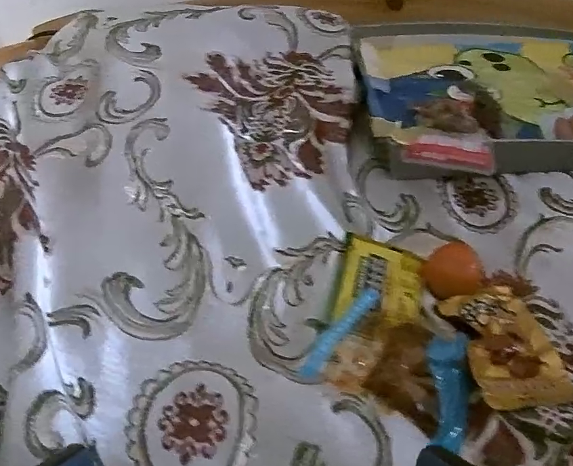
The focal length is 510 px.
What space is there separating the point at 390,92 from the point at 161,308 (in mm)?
312

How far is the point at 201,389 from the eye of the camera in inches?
9.29

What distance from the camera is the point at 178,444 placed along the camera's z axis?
210 millimetres

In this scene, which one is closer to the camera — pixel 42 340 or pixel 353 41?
pixel 42 340

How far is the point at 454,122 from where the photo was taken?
0.36 meters

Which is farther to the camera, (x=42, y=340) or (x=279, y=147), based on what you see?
(x=279, y=147)

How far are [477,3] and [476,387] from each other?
48.6 centimetres

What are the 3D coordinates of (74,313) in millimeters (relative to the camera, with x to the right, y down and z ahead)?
(-110, 39, 243)

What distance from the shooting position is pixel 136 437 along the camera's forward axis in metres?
0.21

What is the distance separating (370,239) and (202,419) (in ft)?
0.54

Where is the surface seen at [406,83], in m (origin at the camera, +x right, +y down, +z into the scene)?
(0.120, -0.155, 0.486)

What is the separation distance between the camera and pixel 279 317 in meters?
0.29

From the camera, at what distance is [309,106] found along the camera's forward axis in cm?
40.3

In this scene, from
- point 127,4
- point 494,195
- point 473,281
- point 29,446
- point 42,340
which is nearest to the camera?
point 29,446

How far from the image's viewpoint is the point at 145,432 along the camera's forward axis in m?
0.21

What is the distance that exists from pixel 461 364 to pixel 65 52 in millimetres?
433

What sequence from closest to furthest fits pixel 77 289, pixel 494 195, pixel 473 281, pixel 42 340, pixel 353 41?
pixel 42 340, pixel 77 289, pixel 473 281, pixel 494 195, pixel 353 41

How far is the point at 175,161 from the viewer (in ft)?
1.13

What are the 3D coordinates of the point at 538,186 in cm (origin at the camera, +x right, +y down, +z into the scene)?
(19.2, -4.2, 35.1)

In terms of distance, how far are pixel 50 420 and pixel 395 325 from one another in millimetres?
175

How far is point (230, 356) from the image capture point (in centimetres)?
26.0

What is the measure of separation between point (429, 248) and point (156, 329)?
0.619 feet

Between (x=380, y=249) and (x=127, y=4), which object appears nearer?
(x=380, y=249)
